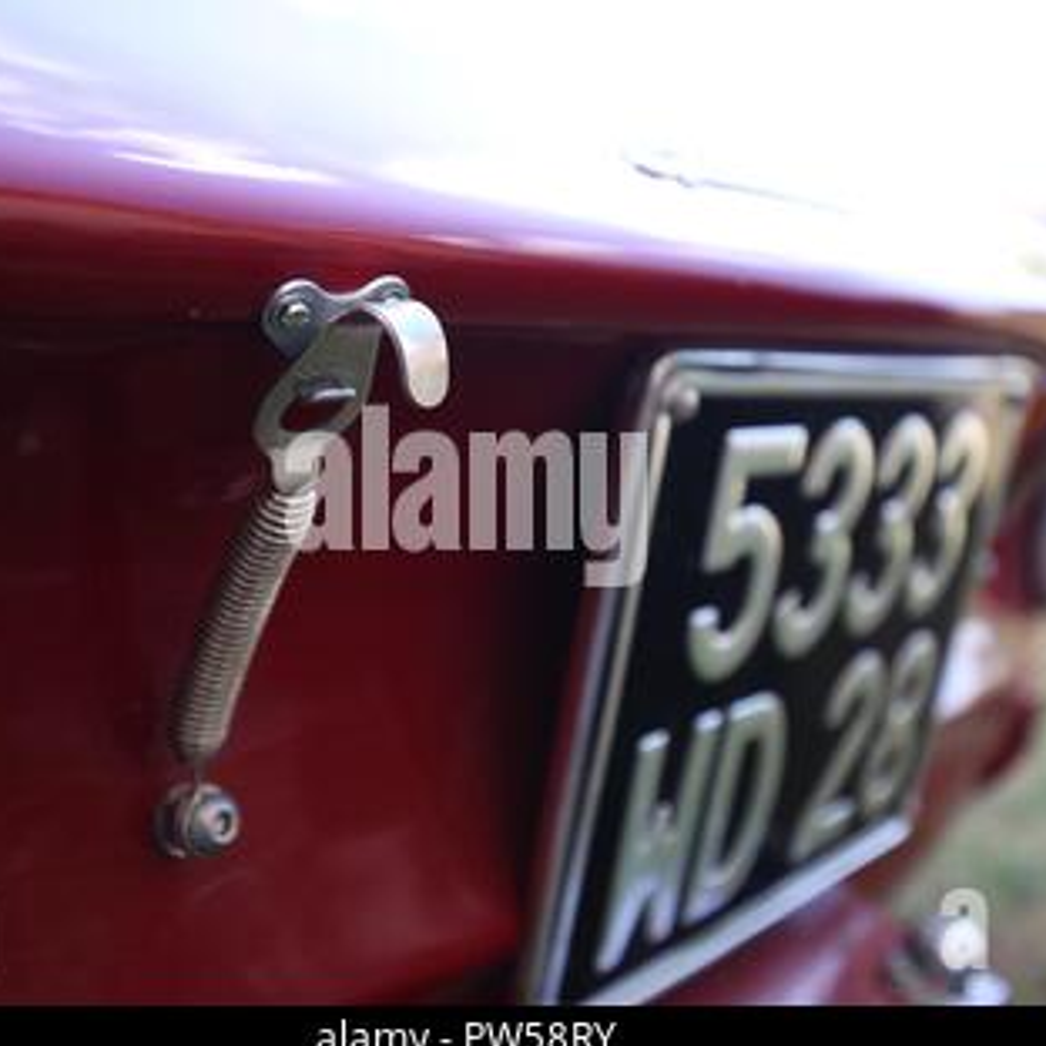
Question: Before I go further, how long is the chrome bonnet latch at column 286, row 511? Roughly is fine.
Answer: 15 cm

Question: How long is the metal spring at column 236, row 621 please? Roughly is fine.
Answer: 7 cm

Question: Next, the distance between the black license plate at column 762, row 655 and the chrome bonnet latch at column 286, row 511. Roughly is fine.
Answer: 23 cm

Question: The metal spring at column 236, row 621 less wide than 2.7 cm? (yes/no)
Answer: yes

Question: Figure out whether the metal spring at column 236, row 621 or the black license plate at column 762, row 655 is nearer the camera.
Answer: the metal spring

